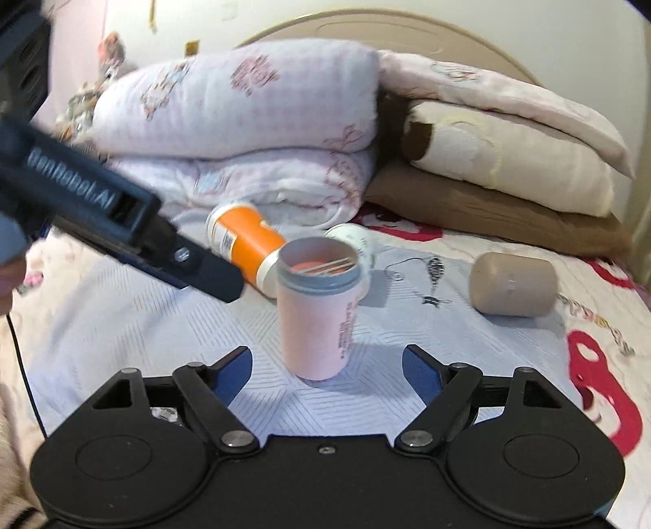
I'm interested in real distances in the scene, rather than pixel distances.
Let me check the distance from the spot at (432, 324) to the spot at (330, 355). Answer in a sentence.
The actual distance between the spot at (432, 324) and the spot at (330, 355) is close to 0.148 meters.
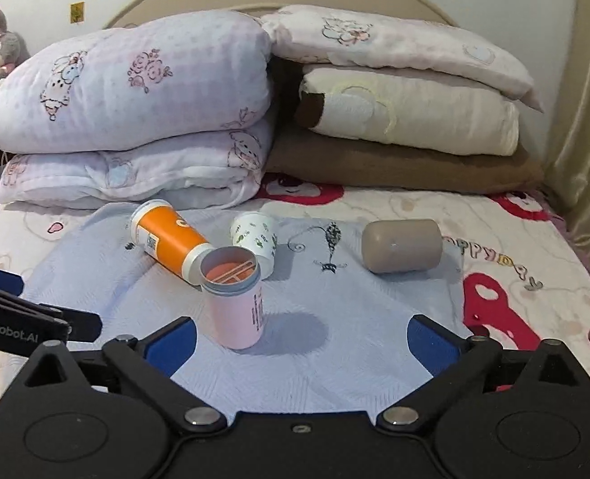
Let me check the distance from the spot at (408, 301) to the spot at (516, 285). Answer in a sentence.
The actual distance between the spot at (408, 301) and the spot at (516, 285) is close to 0.236 meters.
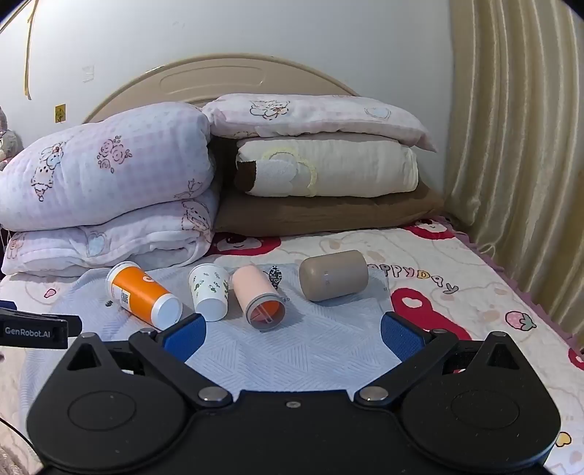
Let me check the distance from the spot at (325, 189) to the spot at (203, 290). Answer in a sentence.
The actual distance between the spot at (325, 189) and the spot at (203, 290) is close to 0.401 meters.
